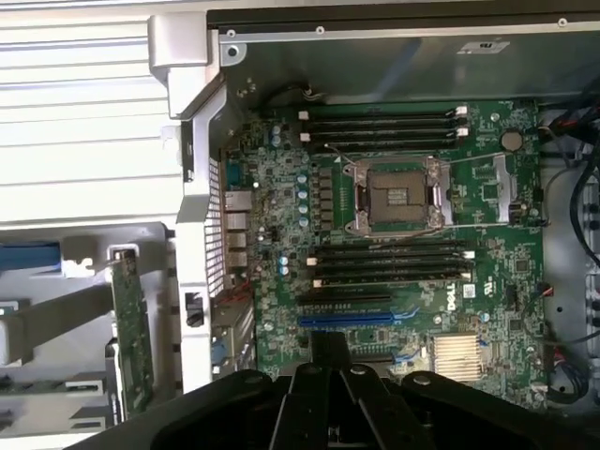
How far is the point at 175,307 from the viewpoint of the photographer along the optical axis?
37.9 cm

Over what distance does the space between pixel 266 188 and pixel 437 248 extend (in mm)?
173

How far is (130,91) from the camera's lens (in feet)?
1.230

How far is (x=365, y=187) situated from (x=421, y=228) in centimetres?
6.6

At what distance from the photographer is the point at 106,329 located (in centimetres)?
37.0

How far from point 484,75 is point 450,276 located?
176mm

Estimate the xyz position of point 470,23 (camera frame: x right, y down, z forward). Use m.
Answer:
(0.097, -0.116, 0.206)

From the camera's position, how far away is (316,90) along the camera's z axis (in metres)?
0.325

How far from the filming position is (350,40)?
213mm

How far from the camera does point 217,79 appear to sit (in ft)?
0.693

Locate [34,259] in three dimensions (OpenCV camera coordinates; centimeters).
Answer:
(-22.3, 2.5, 30.7)

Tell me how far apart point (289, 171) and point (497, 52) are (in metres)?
0.191

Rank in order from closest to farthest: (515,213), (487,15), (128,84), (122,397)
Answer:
(487,15) < (122,397) < (515,213) < (128,84)

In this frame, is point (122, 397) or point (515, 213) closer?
point (122, 397)

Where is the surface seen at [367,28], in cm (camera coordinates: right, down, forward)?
(3.9, -11.3, 20.6)

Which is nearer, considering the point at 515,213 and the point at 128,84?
the point at 515,213

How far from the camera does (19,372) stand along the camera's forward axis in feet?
1.214

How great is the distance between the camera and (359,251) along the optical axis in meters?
0.352

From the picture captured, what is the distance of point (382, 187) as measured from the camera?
13.86 inches

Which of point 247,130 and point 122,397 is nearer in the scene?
point 122,397

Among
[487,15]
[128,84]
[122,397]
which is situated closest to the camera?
[487,15]

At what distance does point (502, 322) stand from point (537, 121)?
198mm

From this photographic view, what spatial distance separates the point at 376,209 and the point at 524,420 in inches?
10.95
